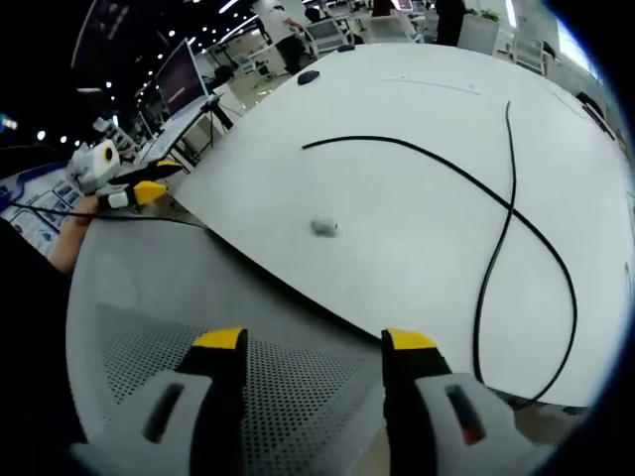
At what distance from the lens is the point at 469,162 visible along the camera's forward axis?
236 millimetres

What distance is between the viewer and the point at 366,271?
230mm

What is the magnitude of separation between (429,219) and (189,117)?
67.1 centimetres

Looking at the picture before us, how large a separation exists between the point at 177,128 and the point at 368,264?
26.09 inches

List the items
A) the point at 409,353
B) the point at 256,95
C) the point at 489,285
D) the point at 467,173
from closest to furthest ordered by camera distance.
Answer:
1. the point at 409,353
2. the point at 489,285
3. the point at 467,173
4. the point at 256,95

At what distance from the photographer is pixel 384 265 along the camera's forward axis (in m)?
0.225

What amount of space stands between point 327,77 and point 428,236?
2.125ft

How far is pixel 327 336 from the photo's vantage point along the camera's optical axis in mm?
206

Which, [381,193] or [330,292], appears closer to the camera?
[330,292]

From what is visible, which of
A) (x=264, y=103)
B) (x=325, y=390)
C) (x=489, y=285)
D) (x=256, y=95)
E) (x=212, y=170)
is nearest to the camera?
(x=325, y=390)

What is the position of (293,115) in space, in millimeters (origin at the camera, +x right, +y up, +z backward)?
(-62, 328, -477)

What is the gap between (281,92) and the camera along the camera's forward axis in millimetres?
624

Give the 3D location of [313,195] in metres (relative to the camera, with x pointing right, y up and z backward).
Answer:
(-0.006, 0.068, -0.313)

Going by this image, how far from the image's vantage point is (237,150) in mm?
498

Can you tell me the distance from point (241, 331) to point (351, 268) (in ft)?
0.532

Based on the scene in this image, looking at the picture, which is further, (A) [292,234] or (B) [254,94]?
(B) [254,94]

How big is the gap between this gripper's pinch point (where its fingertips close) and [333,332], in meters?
0.097

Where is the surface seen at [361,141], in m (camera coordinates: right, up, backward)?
(0.079, 0.175, -0.334)

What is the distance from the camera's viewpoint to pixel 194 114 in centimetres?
45.1

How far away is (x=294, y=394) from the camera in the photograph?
0.376ft

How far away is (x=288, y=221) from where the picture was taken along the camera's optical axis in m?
0.308

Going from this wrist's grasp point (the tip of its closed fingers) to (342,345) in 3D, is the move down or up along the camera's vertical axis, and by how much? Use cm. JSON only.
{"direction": "down", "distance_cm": 4.5}

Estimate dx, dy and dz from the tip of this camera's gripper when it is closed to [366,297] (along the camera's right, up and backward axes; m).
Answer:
(0.050, 0.001, -0.091)

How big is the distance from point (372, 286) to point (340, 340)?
0.068m

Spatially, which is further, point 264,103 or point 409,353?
point 264,103

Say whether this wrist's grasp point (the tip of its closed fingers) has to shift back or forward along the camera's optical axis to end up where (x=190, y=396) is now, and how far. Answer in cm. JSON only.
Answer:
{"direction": "back", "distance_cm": 8.1}

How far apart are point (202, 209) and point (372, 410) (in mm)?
476
